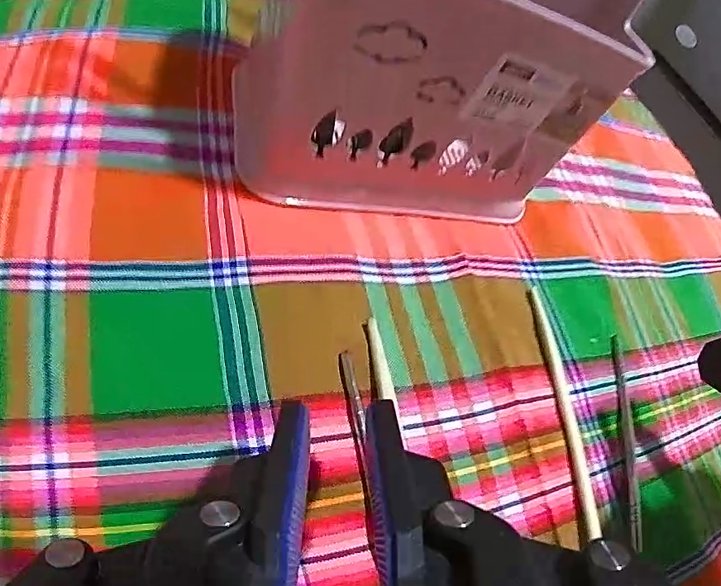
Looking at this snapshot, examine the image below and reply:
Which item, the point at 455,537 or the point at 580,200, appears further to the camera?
the point at 580,200

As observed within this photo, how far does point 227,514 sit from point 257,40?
195 mm

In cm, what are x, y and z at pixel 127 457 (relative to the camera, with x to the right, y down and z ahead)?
(-6.8, 4.9, 13.3)

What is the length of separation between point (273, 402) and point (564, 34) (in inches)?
6.25

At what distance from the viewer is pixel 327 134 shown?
0.182 meters

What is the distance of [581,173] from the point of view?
0.985 ft

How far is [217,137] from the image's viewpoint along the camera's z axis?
0.208 m

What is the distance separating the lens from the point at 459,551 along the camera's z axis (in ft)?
0.234

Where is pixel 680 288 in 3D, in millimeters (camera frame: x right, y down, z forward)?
(204, -2, 279)

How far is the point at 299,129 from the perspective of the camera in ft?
0.584

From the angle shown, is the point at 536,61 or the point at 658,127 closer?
the point at 536,61

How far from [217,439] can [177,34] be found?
199mm

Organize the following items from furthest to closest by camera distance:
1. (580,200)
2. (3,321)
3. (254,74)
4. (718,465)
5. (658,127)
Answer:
(658,127)
(580,200)
(718,465)
(254,74)
(3,321)

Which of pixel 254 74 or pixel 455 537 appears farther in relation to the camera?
pixel 254 74

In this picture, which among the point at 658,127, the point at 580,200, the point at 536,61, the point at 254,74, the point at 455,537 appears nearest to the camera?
the point at 455,537

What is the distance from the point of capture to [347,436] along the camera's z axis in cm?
16.1

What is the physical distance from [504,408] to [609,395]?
0.065 metres

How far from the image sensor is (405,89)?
167 millimetres

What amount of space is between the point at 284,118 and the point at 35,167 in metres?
0.098

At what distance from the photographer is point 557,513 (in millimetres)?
173

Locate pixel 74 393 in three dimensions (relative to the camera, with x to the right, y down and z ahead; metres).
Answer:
(-0.086, 0.031, 0.134)

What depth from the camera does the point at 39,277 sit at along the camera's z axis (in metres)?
0.144

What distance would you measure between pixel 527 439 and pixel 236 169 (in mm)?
159
